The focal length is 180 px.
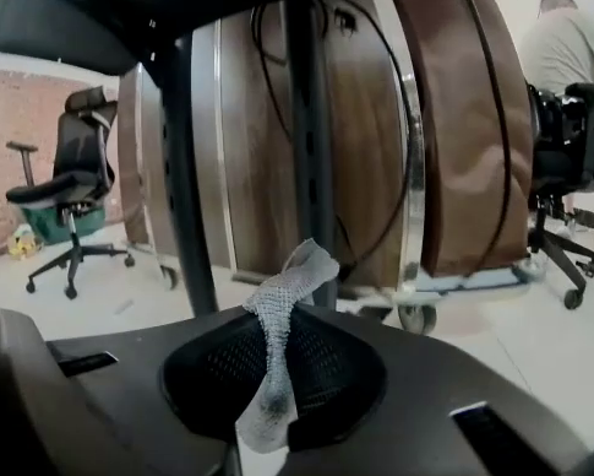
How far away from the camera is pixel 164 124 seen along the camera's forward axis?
0.665ft

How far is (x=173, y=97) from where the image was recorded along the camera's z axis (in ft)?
0.618

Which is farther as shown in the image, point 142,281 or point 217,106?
point 142,281

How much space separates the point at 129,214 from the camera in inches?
24.87

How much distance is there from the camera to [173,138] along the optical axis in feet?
0.689

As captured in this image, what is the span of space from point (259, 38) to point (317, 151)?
325 millimetres

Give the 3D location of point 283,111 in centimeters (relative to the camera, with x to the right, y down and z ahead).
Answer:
(-2.2, -22.9, 28.5)

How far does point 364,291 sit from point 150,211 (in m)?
0.663

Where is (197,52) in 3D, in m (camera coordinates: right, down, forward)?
(-0.246, -0.458, 0.280)

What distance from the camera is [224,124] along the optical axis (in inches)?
12.75

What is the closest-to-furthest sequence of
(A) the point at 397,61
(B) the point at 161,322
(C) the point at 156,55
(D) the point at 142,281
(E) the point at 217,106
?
1. (C) the point at 156,55
2. (A) the point at 397,61
3. (E) the point at 217,106
4. (B) the point at 161,322
5. (D) the point at 142,281

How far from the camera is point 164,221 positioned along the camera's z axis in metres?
0.488

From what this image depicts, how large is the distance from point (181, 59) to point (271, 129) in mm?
197

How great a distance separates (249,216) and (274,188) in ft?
0.276

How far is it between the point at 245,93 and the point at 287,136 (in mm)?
134

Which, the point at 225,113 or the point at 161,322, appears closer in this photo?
the point at 225,113

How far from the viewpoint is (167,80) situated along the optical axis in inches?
6.86

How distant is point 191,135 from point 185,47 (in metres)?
0.154

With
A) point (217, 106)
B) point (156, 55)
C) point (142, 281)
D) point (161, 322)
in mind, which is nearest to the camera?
point (156, 55)

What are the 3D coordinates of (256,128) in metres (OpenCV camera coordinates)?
(-0.077, -0.210, 0.309)

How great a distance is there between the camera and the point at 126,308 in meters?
0.559

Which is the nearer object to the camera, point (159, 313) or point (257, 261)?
point (257, 261)

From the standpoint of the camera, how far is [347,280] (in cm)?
37.5
